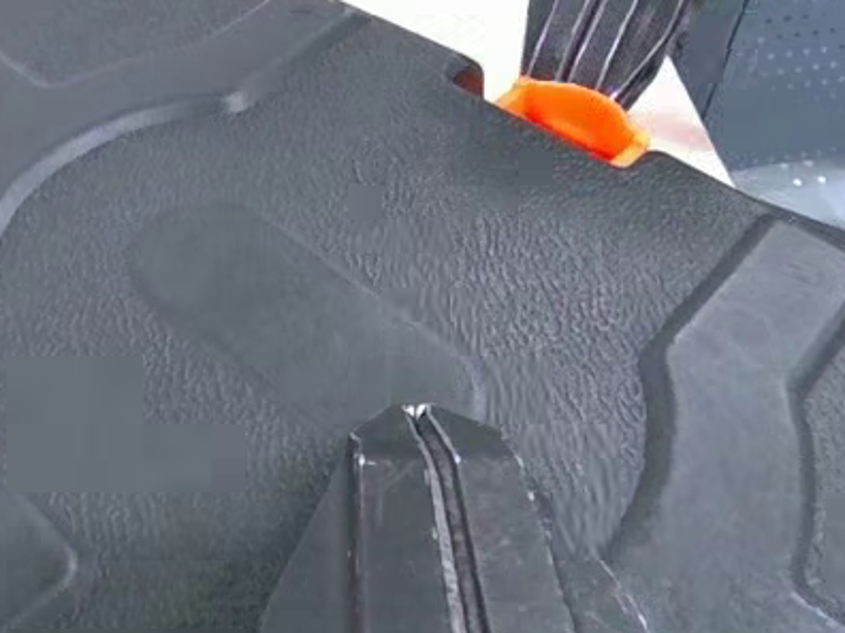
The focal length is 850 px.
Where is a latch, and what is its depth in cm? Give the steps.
Location: (575, 111)
Endpoints: (514, 81), (646, 150)
Apparent span = √((646 − 514)² + (150 − 81)²) = 149 px
Real span ≈ 3.1 cm
Depth = focal length × real span / apparent span = 850 × 3.1 / 149 = 17.7 cm
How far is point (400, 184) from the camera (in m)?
0.155
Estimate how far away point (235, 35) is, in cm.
18.9
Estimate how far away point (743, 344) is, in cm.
12.5
